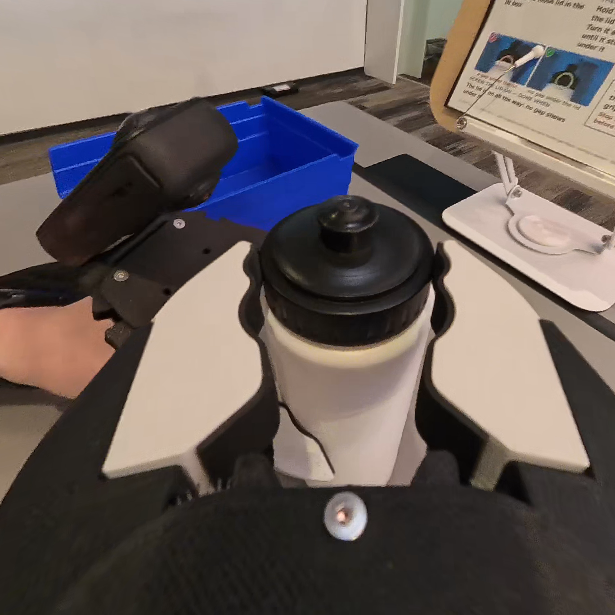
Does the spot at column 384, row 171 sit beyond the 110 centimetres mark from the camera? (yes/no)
no

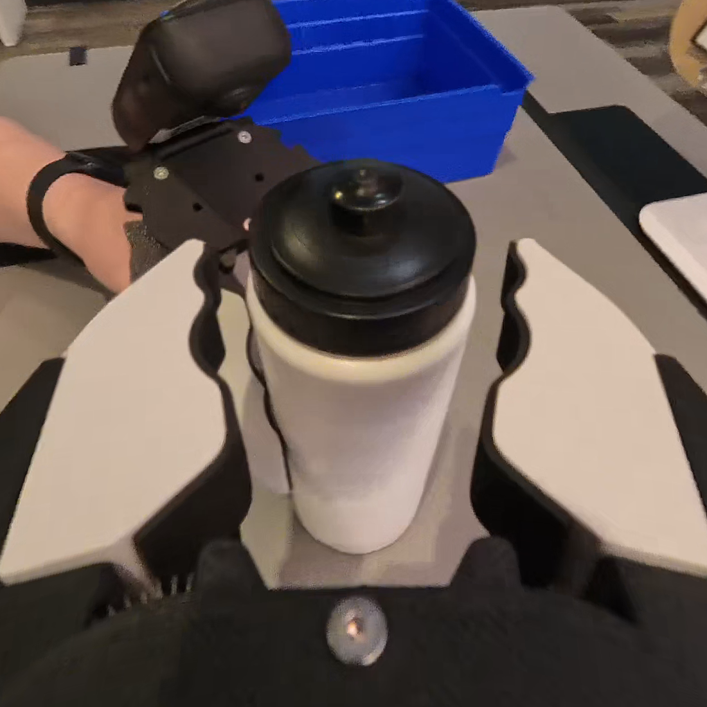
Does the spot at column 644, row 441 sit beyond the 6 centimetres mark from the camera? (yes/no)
yes

